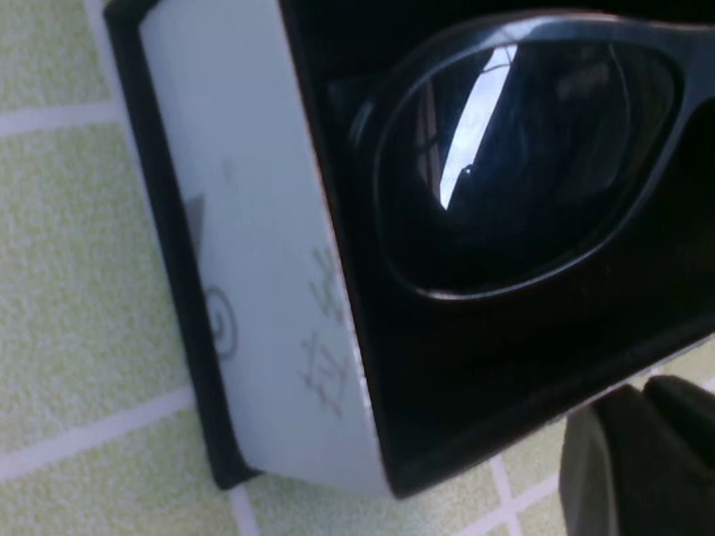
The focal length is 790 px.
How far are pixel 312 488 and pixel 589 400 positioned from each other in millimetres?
47

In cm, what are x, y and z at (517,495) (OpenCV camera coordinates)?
(3.0, 4.3, 15.1)

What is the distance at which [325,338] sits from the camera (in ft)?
0.293

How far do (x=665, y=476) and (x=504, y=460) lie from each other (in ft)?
0.216

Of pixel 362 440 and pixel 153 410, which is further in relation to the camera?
pixel 153 410

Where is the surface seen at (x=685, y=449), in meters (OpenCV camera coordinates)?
(0.037, 0.021, 0.091)

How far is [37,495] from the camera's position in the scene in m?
0.103

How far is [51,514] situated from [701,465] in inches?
3.14

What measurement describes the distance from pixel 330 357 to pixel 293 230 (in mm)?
15

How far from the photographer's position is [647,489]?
0.273 ft

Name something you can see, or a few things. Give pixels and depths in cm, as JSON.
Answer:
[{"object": "pale side wall", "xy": [270, 273], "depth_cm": 9.7}]

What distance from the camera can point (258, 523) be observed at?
12.1 cm

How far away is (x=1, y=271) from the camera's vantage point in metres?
0.104

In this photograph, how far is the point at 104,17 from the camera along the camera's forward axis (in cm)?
11.6

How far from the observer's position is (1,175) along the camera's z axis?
0.105 meters

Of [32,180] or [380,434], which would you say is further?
[32,180]

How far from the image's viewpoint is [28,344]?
0.105m
